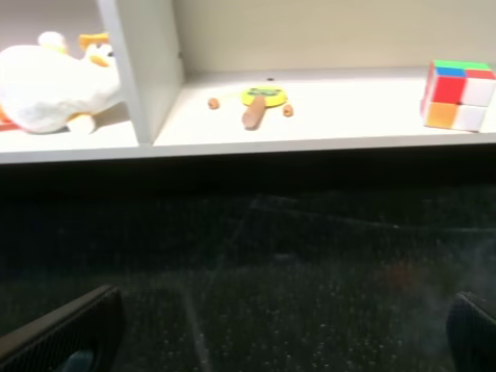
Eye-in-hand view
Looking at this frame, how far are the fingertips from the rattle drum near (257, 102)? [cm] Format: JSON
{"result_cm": 27.9}
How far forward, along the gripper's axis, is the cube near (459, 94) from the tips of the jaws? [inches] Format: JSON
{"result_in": 8.8}
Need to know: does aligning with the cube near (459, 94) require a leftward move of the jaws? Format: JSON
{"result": false}
